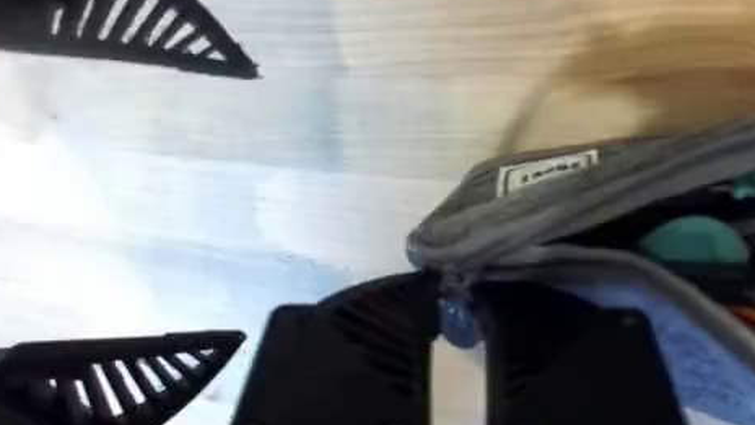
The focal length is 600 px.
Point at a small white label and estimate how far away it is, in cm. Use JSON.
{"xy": [518, 175], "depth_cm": 21.9}
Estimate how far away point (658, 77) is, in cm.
23.0
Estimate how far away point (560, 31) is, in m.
0.238
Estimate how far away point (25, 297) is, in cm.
38.8
